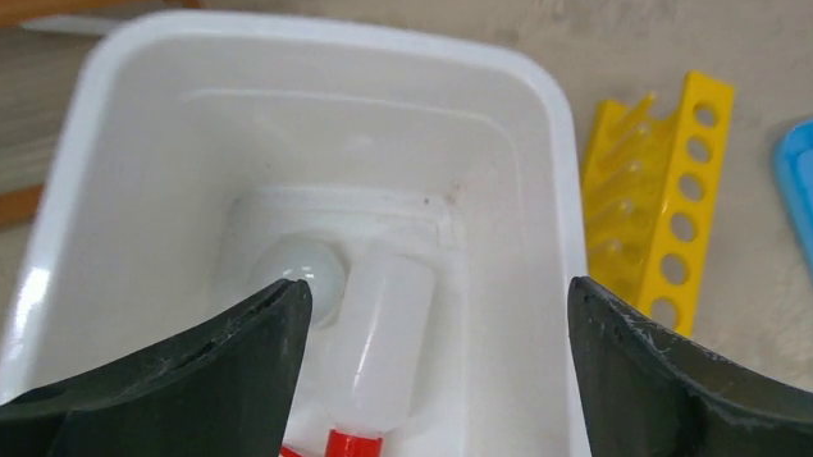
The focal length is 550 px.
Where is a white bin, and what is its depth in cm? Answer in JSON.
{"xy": [119, 128], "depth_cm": 26.0}
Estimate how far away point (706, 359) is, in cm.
9.0
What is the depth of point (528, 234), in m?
0.296
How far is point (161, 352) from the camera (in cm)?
9.1
